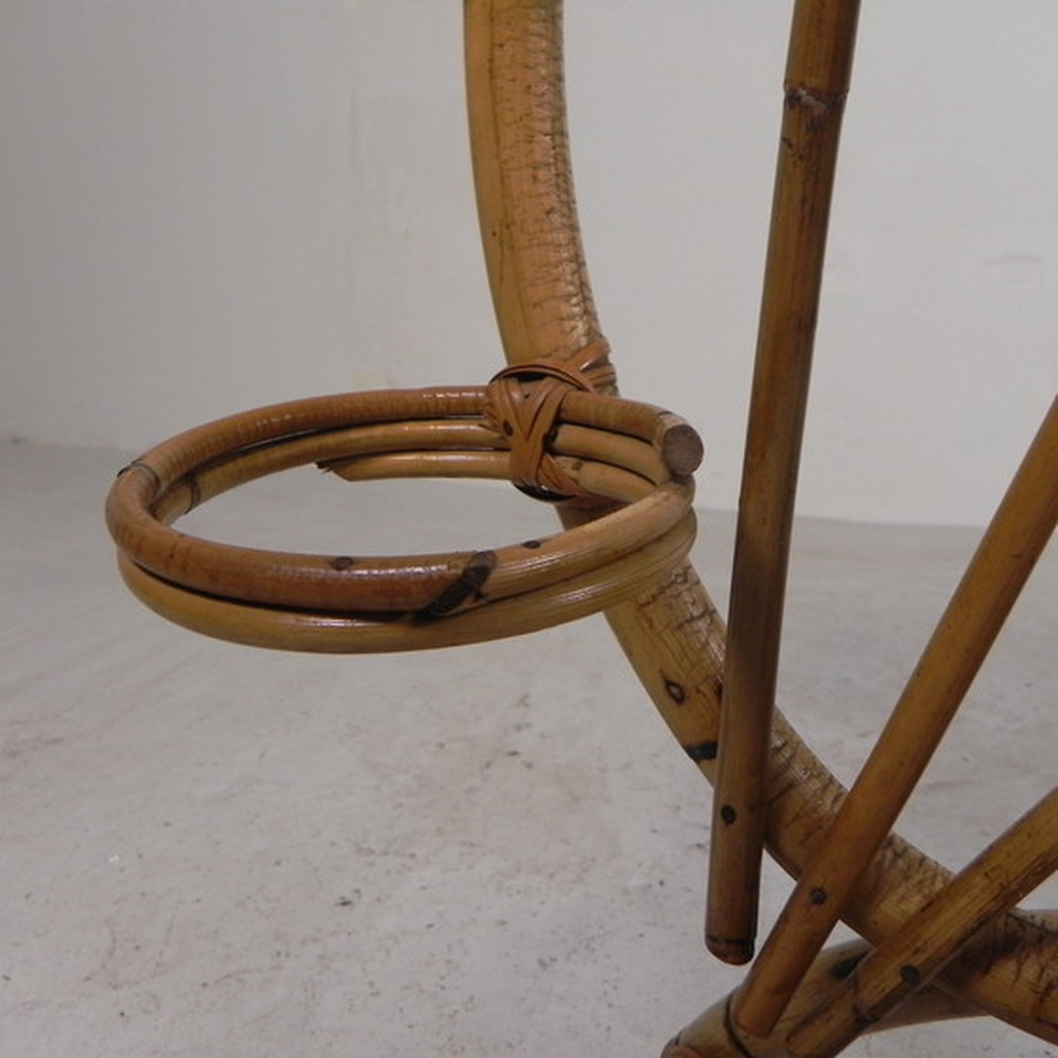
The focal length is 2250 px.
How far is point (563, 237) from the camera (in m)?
0.782
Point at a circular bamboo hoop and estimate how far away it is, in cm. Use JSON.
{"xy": [403, 586], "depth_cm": 57.5}
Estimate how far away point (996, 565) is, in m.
0.661
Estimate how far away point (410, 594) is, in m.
0.576
